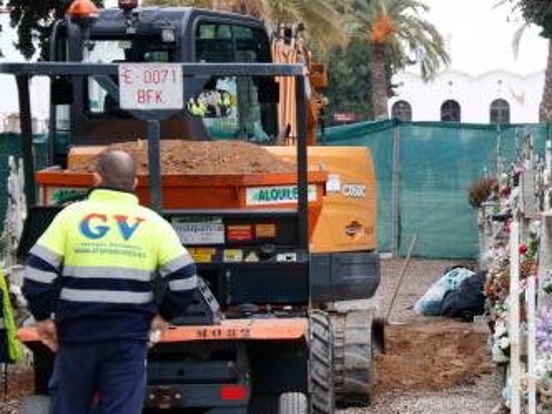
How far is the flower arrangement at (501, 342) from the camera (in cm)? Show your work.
Opposite edges: (501, 321), (499, 364)
True size ≈ 31.0 cm
Size in the image = √((501 − 499)² + (364 − 321)²) = 43 px
Focal length ≈ 2300 px
Distance from the camera = focal length × true size / size in the image = 2300 × 31.0 / 43 = 1658.1 cm
